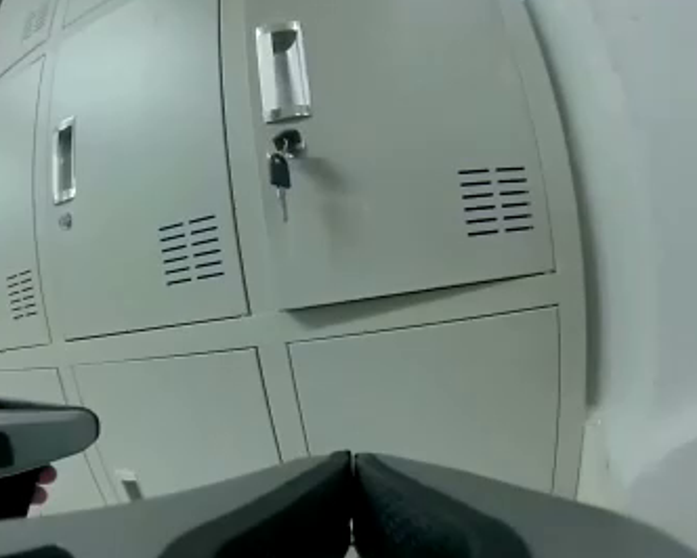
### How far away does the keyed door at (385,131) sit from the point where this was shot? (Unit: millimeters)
270

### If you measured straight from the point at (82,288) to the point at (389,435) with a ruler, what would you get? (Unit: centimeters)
38.4

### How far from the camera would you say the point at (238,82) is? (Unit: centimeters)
28.5

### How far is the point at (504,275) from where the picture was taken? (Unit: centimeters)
27.7

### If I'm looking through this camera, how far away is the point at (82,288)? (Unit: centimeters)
30.8

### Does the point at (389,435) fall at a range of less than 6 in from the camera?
No

